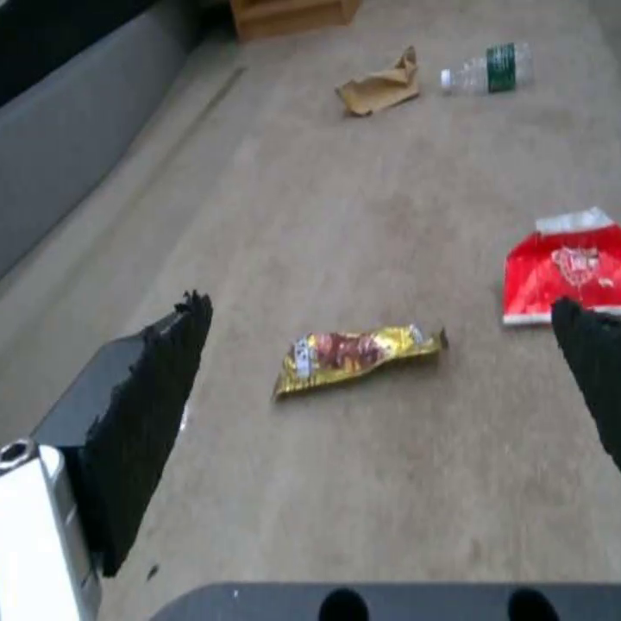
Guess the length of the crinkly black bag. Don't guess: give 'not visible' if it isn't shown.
not visible

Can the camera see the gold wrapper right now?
Yes

